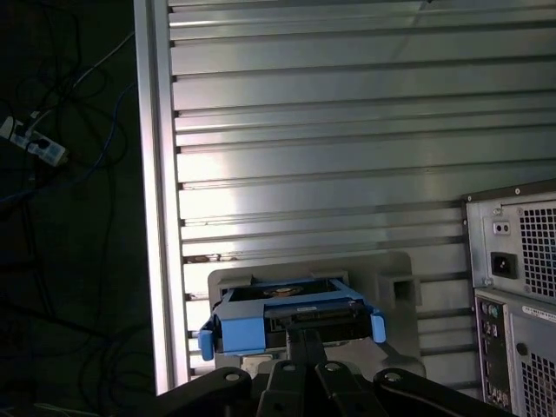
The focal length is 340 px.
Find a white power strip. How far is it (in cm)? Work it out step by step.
Position in the image: (53, 154)
Opposite edges: (28, 152), (39, 133)
Size in the image = sqrt((39 - 28)^2 + (152 - 133)^2) = 22 px
Actual size: about 7.3 cm
Distance from the camera = focal length * actual size / size in the image = 340 * 7.3 / 22 = 112.8 cm
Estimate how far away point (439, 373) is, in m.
0.372
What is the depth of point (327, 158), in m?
0.379
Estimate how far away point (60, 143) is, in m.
1.178
